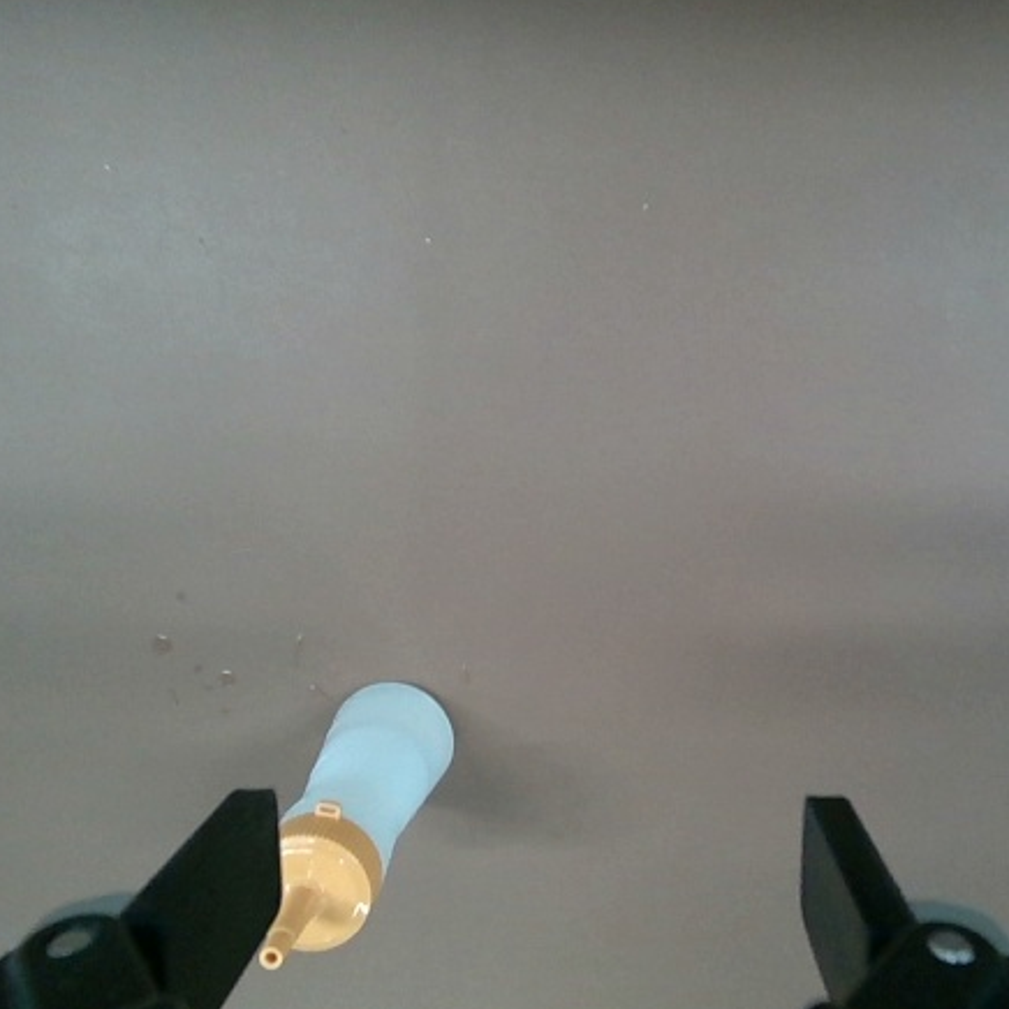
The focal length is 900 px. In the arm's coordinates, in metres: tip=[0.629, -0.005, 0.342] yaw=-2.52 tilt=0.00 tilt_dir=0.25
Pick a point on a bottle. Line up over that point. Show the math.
Bottle: pixel (387, 744)
Going straight down, the gripper lands at: (583, 528)
Offset right in the picture ≈ -0.100 m
Offset up in the picture ≈ -0.102 m
Picture right, in the arm's axes = (cos(yaw), sin(yaw)) = (cos(-2.52), sin(-2.52)) = (-0.813, -0.582)
Picture up, in the arm's axes = (-sin(yaw), cos(yaw)) = (0.582, -0.813)
Move = offset right * picture right + offset up * picture up = -0.100 * (-0.813, -0.582) + (-0.102) * (0.582, -0.813) = (0.022, 0.141) m
Goal = tip + move = (0.629, -0.005) + (0.022, 0.141) = (0.651, 0.136) m
Distance to move = sqrt(0.022^2 + 0.141^2) = 0.143 m
Lined up already (within 0.02 m)? 0.143 >= 0.02, so no
